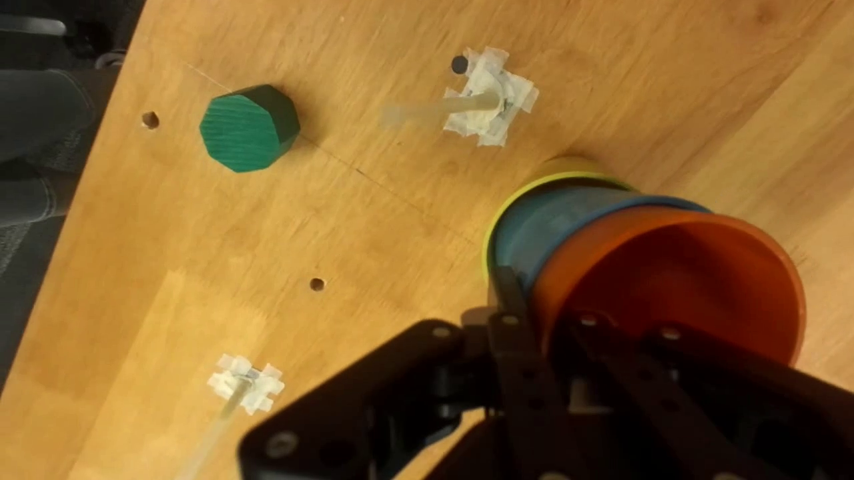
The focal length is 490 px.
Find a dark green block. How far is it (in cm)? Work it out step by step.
Position in the image: (243, 130)
Edges: (203, 143), (297, 116)
Apparent size = √((297 - 203)² + (143 - 116)²) = 98 px
True size ≈ 4.9 cm
Depth = focal length · true size / apparent size = 490 · 4.9 / 98 = 24.5 cm
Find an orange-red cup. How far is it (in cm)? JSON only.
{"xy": [700, 281], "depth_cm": 18.0}
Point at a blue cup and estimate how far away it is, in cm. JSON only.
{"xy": [550, 210], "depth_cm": 17.9}
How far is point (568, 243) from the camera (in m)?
0.153
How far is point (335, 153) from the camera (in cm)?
27.8
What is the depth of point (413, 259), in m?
0.303
